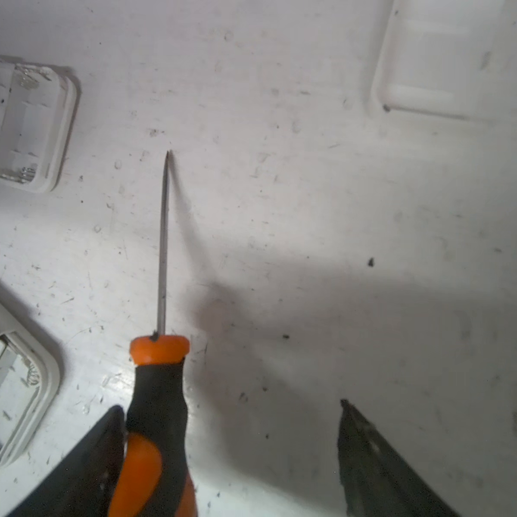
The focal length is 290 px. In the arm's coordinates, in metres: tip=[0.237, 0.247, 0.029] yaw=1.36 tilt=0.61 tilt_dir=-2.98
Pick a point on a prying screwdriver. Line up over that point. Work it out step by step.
Prying screwdriver: pixel (157, 393)
Going straight down, the gripper lands at: (242, 396)
Gap right in the image ≈ -0.020 m
Gap up in the image ≈ 0.010 m
Image right, in the arm's axes = (cos(yaw), sin(yaw)) = (cos(1.36), sin(1.36)) = (0.209, 0.978)
Image up, in the arm's axes = (-sin(yaw), cos(yaw)) = (-0.978, 0.209)
Move = gap right × image right + gap up × image up = -0.020 × (0.209, 0.978) + 0.010 × (-0.978, 0.209) = (-0.014, -0.017) m
Target = tip + move = (0.237, 0.247) + (-0.014, -0.017) = (0.223, 0.230) m
Distance to move = √((-0.014)² + (-0.017)²) = 0.022 m
Lined up already (within 0.02 m)? 0.022 ≥ 0.02, so no
